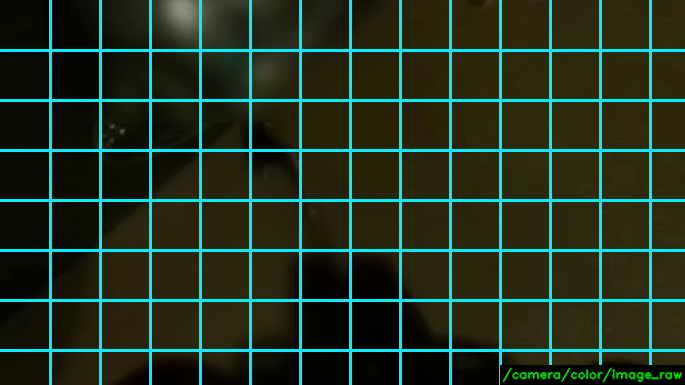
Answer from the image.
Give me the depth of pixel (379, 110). 24 in.
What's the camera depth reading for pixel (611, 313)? 23 in.
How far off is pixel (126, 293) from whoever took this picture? 23 in.
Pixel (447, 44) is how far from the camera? 24 in.
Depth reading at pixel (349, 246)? 24 in.
